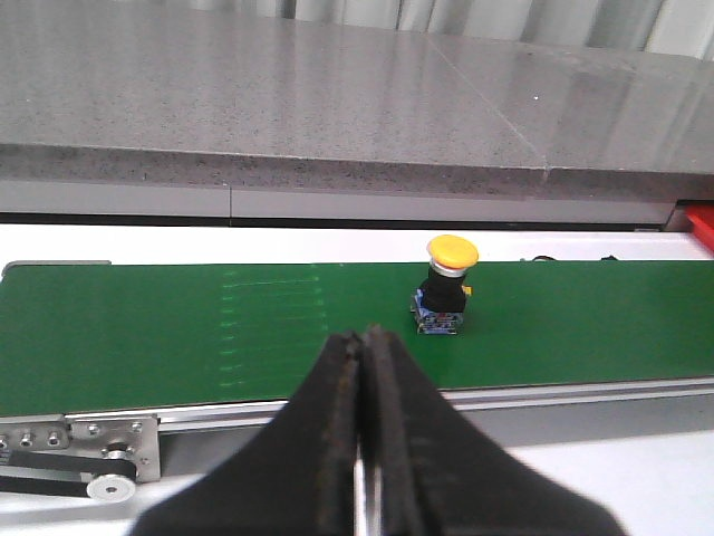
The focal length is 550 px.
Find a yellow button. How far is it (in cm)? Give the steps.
Location: (452, 251)
Endpoints: (427, 246), (477, 258)
Size in the image = √((477 - 427)² + (258 - 246)²) = 51 px
True size ≈ 3.6 cm
Distance from the camera = focal length × true size / size in the image = 550 × 3.6 / 51 = 38.8 cm
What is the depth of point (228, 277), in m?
0.456
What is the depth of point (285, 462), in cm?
6.9
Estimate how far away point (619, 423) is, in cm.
46.7
